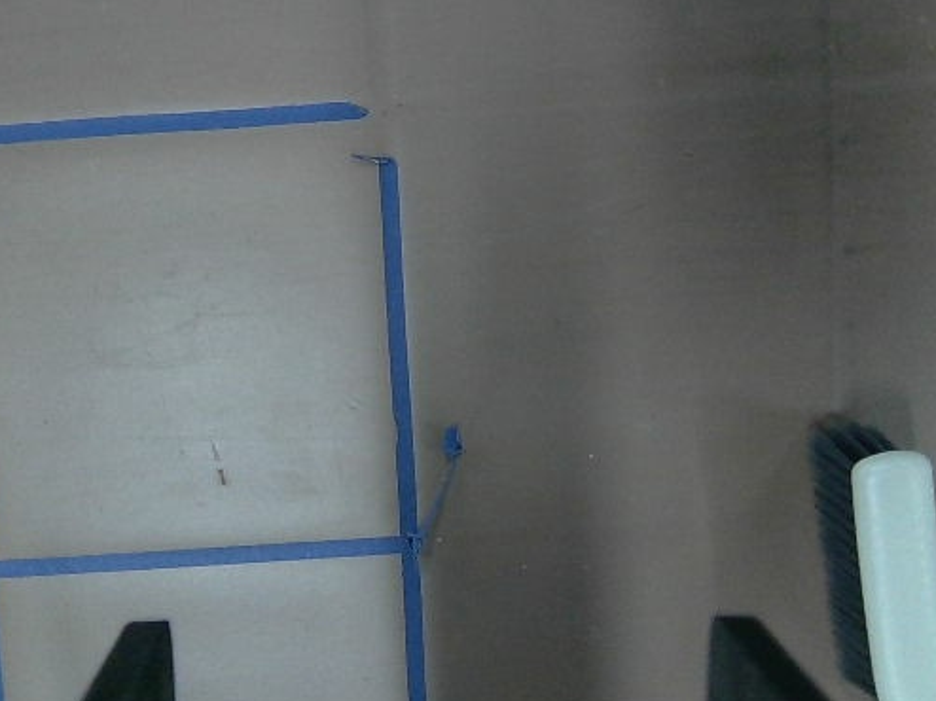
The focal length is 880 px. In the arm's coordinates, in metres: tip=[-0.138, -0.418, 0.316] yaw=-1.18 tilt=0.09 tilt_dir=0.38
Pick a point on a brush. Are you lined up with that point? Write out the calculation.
Brush: at (891, 575)
Where the gripper would land: (407, 415)
Offset right in the picture ≈ 0.235 m
Offset up in the picture ≈ -0.076 m
Picture right, in the arm's axes = (cos(yaw), sin(yaw)) = (cos(-1.18), sin(-1.18)) = (0.381, -0.925)
Picture up, in the arm's axes = (-sin(yaw), cos(yaw)) = (0.925, 0.381)
Move = offset right * picture right + offset up * picture up = 0.235 * (0.381, -0.925) + (-0.076) * (0.925, 0.381) = (0.019, -0.246) m
Goal = tip + move = (-0.138, -0.418) + (0.019, -0.246) = (-0.119, -0.664) m
Length of the move = sqrt(0.019^2 + (-0.246)^2) = 0.247 m
Lined up (within 0.02 m)? 0.247 >= 0.02, so no
